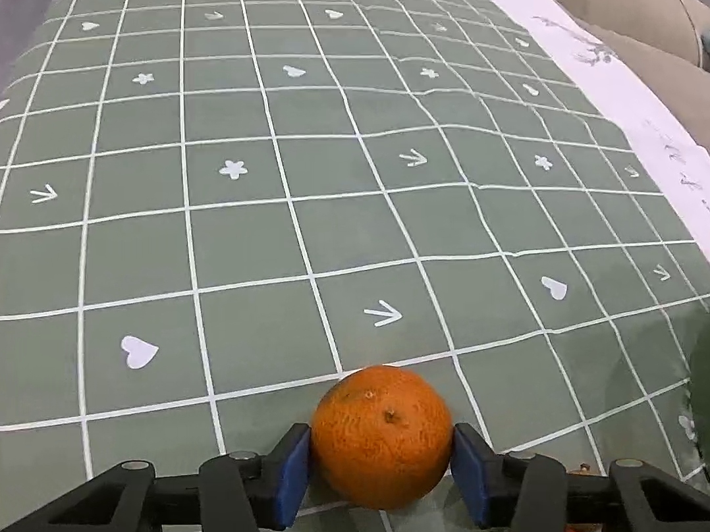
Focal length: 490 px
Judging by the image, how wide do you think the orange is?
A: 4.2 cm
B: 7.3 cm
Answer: A
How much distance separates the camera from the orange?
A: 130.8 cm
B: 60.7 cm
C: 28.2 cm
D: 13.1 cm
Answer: D
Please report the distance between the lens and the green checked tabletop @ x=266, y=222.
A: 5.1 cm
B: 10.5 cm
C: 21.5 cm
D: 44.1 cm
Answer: C
